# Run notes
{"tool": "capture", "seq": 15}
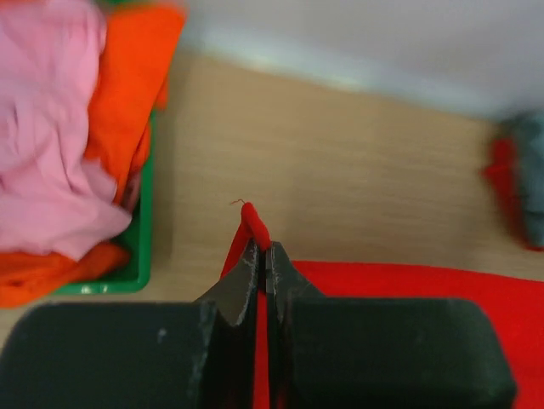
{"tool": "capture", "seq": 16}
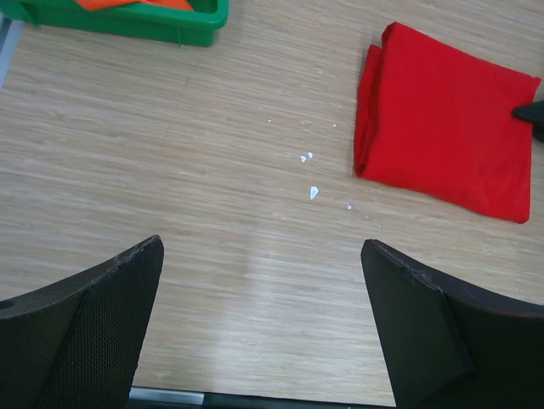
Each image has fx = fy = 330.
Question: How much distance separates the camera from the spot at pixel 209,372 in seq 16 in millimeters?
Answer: The camera is separated from the spot at pixel 209,372 in seq 16 by 332 millimeters.

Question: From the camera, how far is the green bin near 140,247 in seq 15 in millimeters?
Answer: Along the camera's viewing axis, the green bin near 140,247 in seq 15 is 391 millimeters out.

